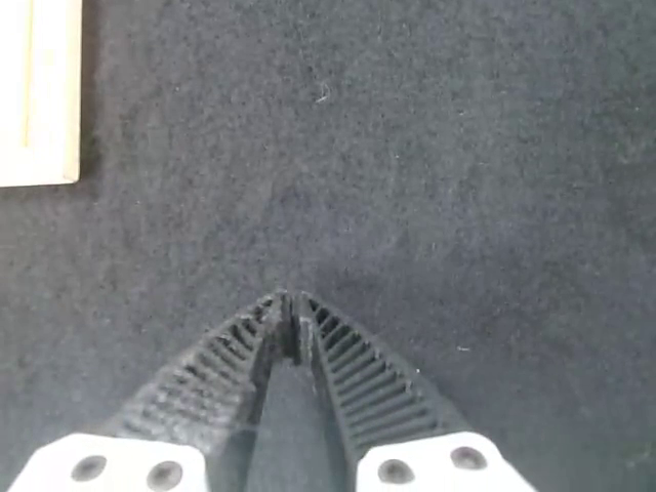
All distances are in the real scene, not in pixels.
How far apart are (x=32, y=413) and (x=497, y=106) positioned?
163mm

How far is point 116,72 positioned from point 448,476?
14.2 centimetres

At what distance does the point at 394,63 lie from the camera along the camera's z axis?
140 millimetres

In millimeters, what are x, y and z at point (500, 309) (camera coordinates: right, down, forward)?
(49, 20, 129)

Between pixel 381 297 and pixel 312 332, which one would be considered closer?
pixel 312 332

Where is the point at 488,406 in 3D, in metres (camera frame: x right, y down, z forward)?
(0.045, 0.046, 0.128)

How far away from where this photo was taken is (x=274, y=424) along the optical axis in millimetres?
132

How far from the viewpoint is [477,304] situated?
0.130 m

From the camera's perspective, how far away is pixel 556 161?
0.136 meters

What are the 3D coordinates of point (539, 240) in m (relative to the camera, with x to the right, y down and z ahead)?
(0.062, 0.001, 0.134)

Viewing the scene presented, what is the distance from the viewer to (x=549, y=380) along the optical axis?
127 millimetres

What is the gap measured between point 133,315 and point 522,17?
0.473 feet

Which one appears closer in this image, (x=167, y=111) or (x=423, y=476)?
(x=423, y=476)

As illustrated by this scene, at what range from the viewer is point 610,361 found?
0.430 ft

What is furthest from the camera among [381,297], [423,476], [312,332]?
[381,297]

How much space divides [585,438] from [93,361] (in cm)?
14.1

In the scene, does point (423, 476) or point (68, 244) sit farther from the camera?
point (68, 244)

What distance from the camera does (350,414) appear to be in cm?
8.7

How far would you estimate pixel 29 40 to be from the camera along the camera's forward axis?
0.475 ft

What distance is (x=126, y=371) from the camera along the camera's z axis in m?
0.135

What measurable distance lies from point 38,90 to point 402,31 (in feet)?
0.369

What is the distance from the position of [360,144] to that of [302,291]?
46 millimetres

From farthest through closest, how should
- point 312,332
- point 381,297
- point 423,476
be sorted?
1. point 381,297
2. point 312,332
3. point 423,476
